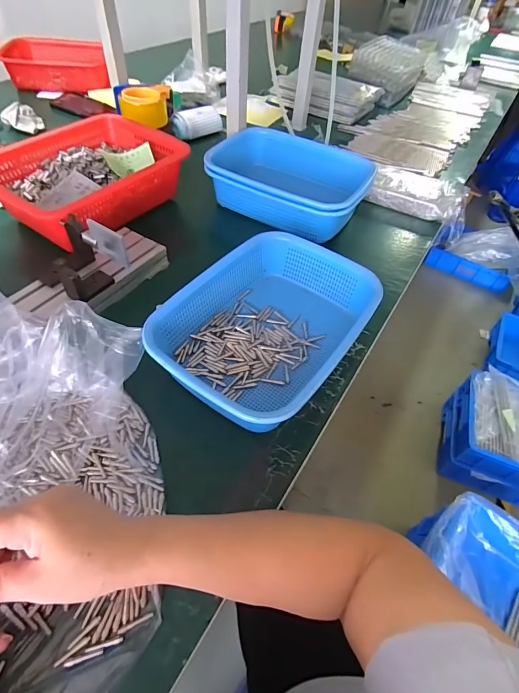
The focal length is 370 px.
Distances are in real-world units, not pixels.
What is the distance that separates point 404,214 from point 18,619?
0.82m

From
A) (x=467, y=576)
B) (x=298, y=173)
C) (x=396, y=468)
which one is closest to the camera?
(x=298, y=173)

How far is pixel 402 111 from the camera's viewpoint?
111.6cm

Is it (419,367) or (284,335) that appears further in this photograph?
(419,367)

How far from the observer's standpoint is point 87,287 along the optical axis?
49.7 centimetres

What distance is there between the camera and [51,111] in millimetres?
922

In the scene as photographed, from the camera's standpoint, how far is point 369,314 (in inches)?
17.67

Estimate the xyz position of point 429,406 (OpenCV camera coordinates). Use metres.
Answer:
(0.607, 0.213, 1.306)

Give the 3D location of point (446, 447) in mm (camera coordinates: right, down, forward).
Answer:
(596, 320, 1166)

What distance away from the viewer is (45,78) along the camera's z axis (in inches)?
38.11

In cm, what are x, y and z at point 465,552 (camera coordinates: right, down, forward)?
(46.2, 46.3, 82.3)

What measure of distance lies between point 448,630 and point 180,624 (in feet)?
0.71

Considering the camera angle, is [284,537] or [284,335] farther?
[284,335]

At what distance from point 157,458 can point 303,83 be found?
36.65 inches

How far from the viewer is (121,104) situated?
0.77 metres

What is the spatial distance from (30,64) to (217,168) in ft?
2.37

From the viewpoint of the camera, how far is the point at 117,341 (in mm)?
419

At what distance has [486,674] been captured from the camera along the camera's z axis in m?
0.18

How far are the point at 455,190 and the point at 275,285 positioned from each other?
449 millimetres

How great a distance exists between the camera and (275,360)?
1.572ft

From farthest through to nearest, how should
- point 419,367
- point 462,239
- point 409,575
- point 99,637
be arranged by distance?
point 462,239 → point 419,367 → point 99,637 → point 409,575

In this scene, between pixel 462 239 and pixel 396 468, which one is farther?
pixel 462 239

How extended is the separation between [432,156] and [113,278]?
76.2 cm
